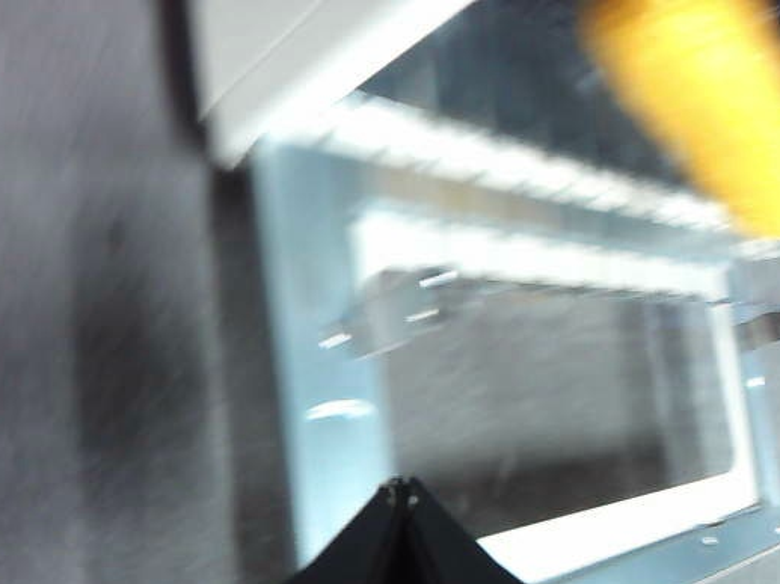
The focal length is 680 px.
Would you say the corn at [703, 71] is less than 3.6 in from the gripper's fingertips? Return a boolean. false
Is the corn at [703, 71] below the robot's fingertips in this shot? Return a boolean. false
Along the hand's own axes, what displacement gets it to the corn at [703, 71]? right by 4.0 in, up by 3.2 in, forward by 5.8 in
